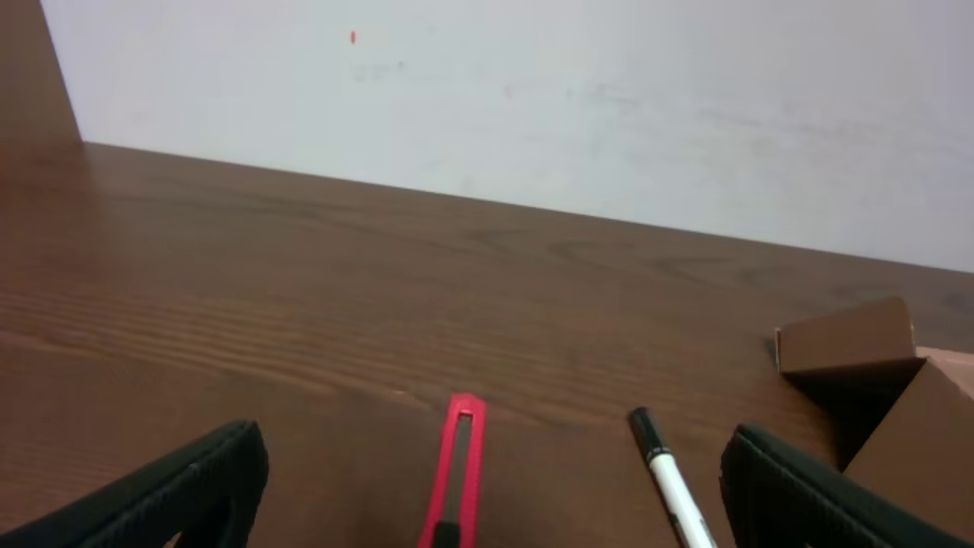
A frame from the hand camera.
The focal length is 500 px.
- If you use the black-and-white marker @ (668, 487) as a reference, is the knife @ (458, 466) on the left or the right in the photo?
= left
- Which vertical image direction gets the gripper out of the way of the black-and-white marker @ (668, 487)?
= up
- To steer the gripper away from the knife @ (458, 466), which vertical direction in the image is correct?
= up
